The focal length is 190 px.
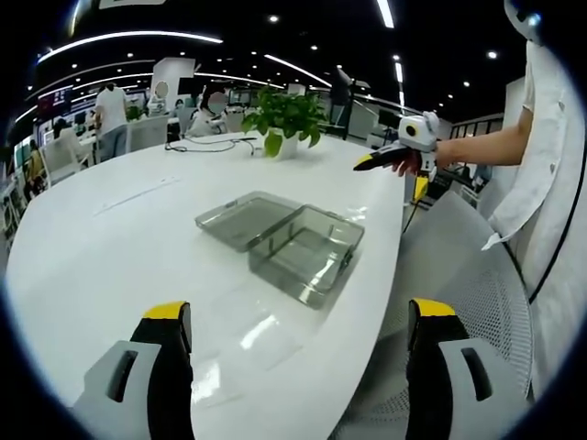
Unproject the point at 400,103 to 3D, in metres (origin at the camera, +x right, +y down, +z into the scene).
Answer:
(2.866, -3.243, 4.142)

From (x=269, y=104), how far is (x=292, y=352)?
2.540 feet

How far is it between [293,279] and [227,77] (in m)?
5.673

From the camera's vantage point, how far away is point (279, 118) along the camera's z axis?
2.110ft

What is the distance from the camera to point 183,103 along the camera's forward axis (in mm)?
2766

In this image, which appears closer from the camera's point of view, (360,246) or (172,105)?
(360,246)

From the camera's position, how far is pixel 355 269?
28.9 centimetres

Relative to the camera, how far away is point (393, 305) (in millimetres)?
251

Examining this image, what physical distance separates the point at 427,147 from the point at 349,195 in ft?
0.904

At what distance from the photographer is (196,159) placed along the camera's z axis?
639mm

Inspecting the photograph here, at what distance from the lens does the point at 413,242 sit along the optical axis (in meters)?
0.353

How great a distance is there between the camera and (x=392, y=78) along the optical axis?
133.68 inches

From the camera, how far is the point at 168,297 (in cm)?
18.5

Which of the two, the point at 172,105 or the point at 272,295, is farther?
the point at 172,105

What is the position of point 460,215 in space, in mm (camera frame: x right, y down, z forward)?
(289, -6, 253)

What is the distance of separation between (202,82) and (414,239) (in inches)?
168.32

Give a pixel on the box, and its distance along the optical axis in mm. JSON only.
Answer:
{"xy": [285, 240], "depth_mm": 316}

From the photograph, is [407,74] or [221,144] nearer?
[221,144]
